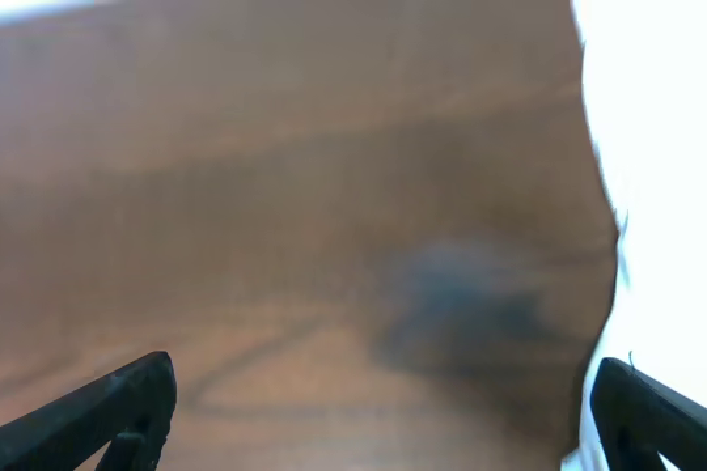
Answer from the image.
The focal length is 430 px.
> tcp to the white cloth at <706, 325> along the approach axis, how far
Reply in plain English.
5.7 inches or so.
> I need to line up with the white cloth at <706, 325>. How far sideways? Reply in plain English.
Roughly 7.9 inches to the right.
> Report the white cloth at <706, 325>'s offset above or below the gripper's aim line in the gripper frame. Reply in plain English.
Move 3.5 inches down.
